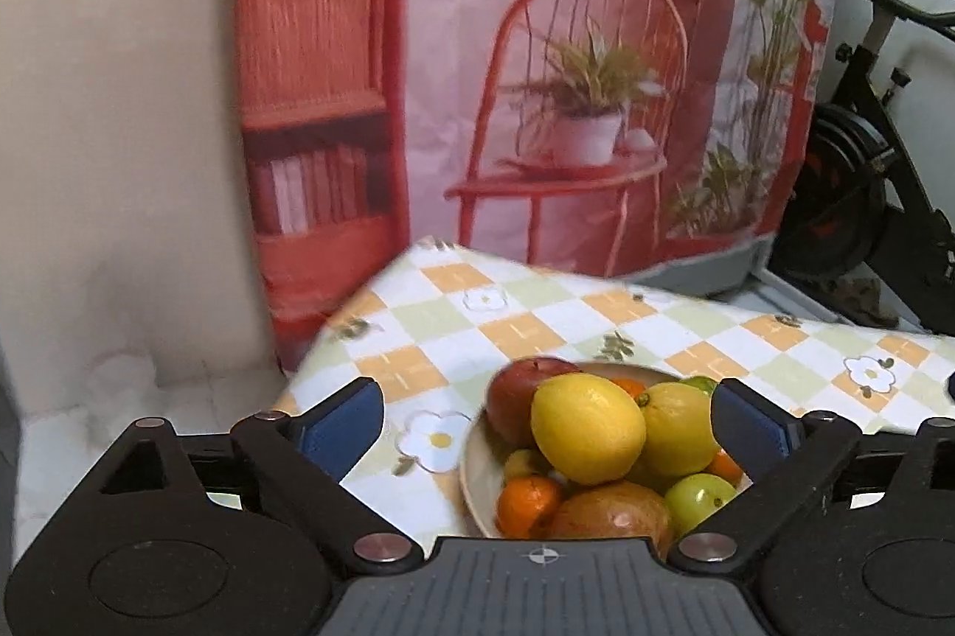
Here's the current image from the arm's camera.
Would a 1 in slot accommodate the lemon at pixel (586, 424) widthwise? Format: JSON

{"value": false}

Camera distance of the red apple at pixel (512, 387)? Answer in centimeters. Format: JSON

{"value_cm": 31.9}

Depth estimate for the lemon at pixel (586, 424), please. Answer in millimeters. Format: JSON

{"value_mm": 265}

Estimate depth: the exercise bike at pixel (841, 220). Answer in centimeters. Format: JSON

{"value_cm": 133.4}

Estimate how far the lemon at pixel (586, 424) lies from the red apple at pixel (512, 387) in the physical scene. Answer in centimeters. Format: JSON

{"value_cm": 6.7}

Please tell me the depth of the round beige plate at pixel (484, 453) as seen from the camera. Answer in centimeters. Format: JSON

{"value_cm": 32.2}

